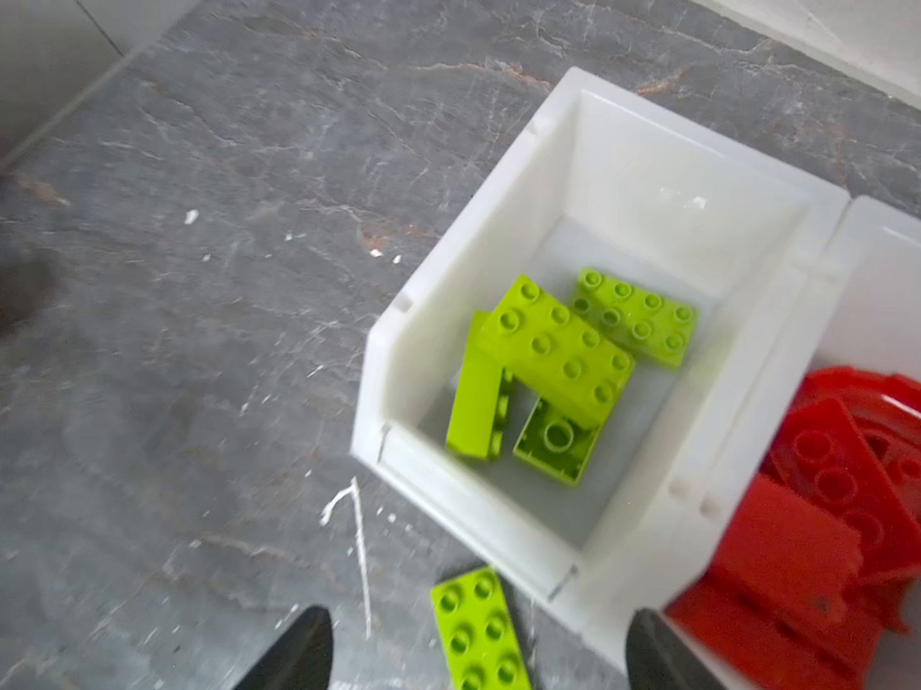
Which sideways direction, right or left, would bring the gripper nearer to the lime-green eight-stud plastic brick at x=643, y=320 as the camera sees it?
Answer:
right
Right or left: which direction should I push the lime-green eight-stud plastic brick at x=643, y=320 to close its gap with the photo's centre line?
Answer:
left
